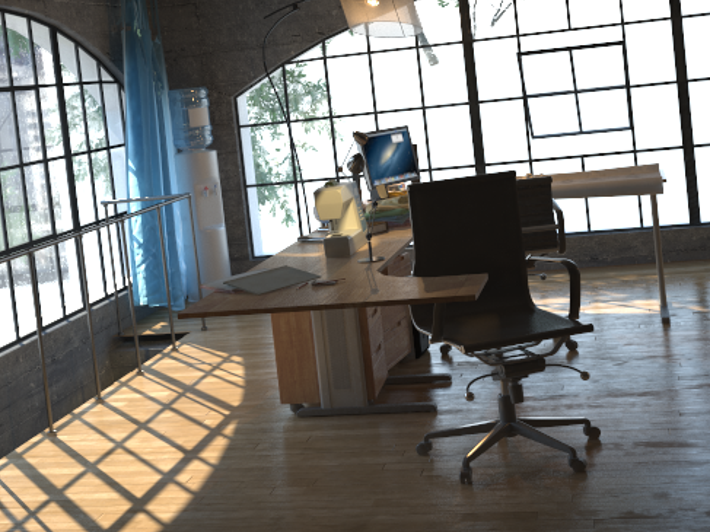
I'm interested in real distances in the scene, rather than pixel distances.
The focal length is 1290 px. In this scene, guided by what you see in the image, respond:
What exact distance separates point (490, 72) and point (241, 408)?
17287 millimetres

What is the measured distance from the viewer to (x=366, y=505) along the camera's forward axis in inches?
174

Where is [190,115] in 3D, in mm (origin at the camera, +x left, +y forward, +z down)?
(1125, 8696, -1024)

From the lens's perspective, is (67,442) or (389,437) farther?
(67,442)

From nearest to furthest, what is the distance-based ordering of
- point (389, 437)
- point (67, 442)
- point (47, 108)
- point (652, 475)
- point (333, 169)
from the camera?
point (652, 475) < point (389, 437) < point (67, 442) < point (333, 169) < point (47, 108)

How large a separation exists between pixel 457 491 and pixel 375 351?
4.45ft

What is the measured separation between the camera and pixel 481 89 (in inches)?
884

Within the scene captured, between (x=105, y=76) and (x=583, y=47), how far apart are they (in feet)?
72.0

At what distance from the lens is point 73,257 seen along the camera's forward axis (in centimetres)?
2185

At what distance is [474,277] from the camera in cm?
426

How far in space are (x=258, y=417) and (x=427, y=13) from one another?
19.0 m

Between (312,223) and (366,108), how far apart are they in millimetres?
2420

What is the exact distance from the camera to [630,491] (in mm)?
4290

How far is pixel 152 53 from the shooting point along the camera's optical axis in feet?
27.5

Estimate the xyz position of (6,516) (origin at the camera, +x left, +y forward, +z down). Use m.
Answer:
(1.25, 4.66, 0.90)

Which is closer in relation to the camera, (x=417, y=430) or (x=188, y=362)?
(x=417, y=430)

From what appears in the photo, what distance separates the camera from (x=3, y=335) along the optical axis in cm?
2548

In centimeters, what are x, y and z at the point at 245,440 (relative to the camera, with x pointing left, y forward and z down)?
(45, 533, 71)

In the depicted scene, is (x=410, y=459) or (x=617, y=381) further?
(x=617, y=381)

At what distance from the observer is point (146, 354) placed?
7837mm

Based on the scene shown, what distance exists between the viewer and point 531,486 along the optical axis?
444 centimetres

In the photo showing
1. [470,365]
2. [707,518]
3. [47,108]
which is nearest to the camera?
[707,518]

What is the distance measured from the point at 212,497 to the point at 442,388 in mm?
1536
